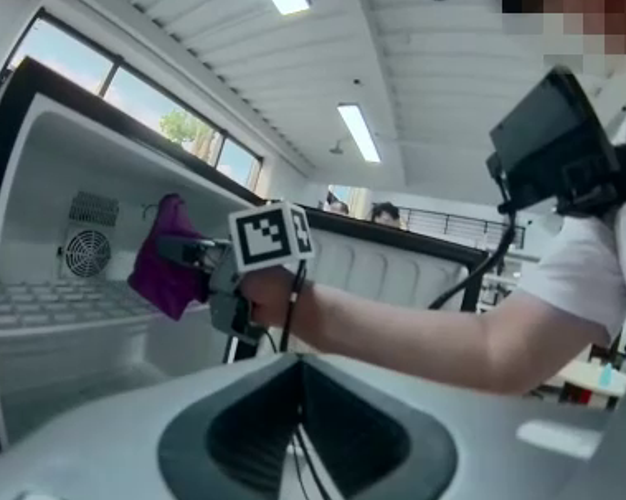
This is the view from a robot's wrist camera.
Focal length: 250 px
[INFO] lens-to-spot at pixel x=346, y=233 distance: 413 mm
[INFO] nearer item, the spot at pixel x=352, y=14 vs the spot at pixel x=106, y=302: the spot at pixel x=106, y=302
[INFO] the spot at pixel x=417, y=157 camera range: 3094 mm
